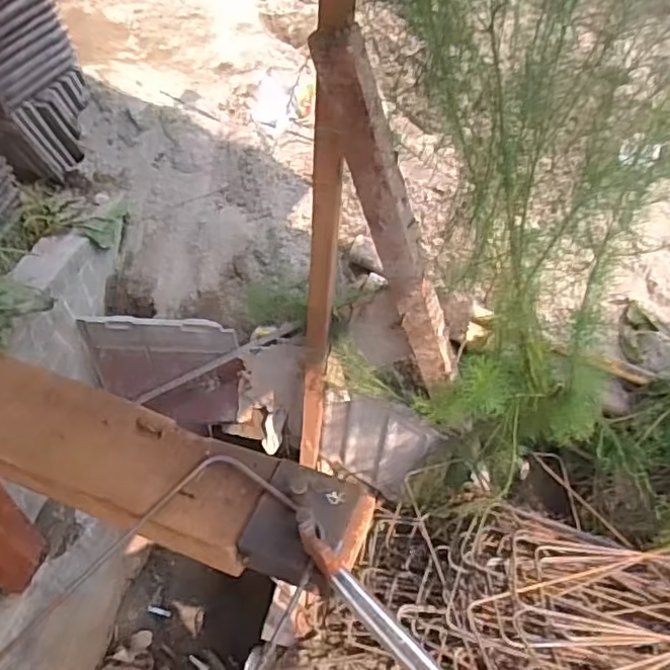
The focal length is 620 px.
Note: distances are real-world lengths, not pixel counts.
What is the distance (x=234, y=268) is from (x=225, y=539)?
1.05m

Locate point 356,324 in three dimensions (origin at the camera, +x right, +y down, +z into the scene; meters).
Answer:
(0.041, -0.020, 1.163)

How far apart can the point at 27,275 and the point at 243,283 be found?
1.625 ft

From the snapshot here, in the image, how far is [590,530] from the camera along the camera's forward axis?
1.20 m

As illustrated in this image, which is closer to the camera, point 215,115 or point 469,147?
point 469,147

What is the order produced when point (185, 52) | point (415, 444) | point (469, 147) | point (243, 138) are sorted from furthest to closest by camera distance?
1. point (185, 52)
2. point (243, 138)
3. point (415, 444)
4. point (469, 147)

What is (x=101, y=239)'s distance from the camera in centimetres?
157.7

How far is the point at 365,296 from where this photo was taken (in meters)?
1.12

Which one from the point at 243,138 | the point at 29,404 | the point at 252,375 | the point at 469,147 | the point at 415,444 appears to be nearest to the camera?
the point at 29,404

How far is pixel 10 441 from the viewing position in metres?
0.66

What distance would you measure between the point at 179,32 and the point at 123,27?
0.618ft

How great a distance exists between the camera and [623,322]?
127.6 centimetres

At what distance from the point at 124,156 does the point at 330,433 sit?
0.93m

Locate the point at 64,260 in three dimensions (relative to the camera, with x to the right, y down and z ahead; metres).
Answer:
(-0.644, -0.177, 1.477)

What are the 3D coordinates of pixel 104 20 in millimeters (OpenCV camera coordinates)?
(-766, -1046, 2065)

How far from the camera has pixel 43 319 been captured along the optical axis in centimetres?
143.9

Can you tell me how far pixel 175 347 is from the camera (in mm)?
1511

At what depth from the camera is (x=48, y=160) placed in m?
1.64

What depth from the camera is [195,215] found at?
1.62 metres

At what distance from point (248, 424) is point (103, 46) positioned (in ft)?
4.31

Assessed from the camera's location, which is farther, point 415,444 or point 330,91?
point 415,444

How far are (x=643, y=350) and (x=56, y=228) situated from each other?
4.567 feet

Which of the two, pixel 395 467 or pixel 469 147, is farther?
pixel 395 467
